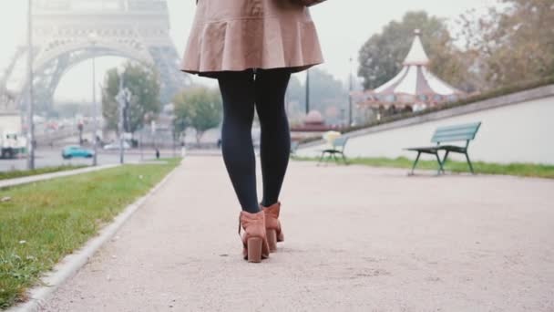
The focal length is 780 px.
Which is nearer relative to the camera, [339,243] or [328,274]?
[328,274]

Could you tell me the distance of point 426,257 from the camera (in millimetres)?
3707

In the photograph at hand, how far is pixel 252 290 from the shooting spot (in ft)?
9.70

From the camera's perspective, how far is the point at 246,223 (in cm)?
355

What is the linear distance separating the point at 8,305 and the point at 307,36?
191 cm

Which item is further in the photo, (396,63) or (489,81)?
(396,63)

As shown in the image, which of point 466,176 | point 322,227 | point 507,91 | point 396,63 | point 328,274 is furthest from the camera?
point 396,63

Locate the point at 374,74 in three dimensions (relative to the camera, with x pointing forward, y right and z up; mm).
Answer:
(65312, 8226, 6848)

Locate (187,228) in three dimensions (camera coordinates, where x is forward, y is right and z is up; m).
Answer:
(5.27, -0.61, -0.49)

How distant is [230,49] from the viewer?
3510 mm

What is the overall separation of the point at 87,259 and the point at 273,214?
945 millimetres

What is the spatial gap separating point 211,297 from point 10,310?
2.34 feet

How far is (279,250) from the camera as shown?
4.02 m

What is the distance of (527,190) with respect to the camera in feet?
27.6

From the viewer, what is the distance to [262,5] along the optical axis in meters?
3.55

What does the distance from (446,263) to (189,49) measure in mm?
1544

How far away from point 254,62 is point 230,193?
221 inches

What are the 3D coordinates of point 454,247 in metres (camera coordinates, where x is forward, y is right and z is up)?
(4.04, 0.92, -0.48)

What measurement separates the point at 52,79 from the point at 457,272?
71499 millimetres

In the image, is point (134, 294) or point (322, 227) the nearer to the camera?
point (134, 294)

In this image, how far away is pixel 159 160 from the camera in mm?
41031

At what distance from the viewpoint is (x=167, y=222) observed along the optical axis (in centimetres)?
580

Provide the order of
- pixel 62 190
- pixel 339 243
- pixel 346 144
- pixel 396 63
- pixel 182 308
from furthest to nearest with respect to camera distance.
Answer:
pixel 396 63
pixel 346 144
pixel 62 190
pixel 339 243
pixel 182 308
